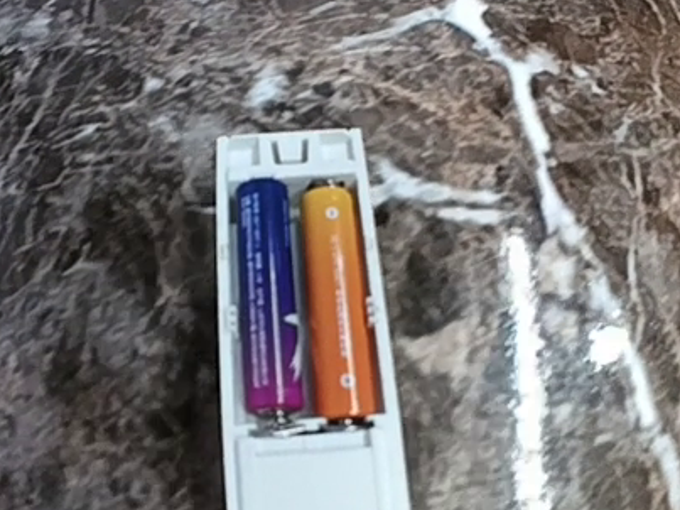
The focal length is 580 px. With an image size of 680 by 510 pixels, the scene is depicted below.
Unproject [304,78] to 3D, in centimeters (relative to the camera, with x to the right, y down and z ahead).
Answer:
(-0.9, -4.6, 14.8)

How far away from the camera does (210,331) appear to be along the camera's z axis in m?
0.118

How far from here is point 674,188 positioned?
0.141 m

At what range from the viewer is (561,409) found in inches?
4.53

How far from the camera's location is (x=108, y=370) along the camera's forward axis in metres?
0.113

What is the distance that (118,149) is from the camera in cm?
13.6

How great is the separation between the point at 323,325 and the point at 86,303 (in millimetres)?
57

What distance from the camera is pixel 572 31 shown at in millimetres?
164

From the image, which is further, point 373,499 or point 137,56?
point 137,56

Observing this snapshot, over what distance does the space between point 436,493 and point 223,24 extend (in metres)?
0.134

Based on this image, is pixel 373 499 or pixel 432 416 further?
pixel 432 416

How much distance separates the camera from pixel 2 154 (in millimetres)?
134

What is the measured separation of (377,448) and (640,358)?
0.071 m

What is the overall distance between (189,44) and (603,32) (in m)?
0.128

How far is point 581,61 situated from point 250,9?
10.0 cm

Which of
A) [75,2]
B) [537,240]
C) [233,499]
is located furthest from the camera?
[75,2]

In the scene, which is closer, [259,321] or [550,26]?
[259,321]

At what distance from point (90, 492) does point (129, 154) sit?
0.080m

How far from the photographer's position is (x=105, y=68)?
0.147 m

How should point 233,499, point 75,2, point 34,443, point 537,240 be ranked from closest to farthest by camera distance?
point 233,499
point 34,443
point 537,240
point 75,2

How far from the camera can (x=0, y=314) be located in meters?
0.116

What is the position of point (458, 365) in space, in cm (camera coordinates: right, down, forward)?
(2.5, 2.3, 11.8)

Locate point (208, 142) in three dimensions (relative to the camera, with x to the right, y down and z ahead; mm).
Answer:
(-32, -28, 138)
